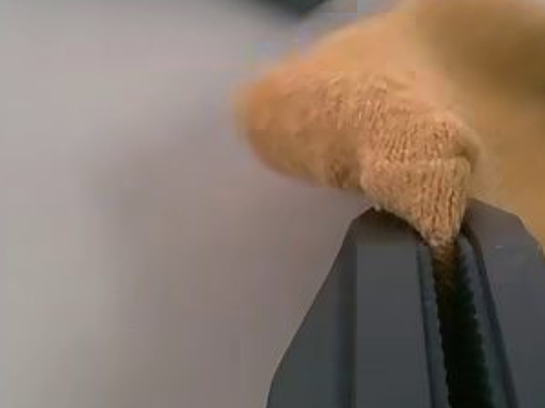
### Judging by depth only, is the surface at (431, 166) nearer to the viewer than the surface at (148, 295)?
yes

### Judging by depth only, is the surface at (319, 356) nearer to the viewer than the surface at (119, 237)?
yes

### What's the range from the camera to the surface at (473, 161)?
about 91 millimeters

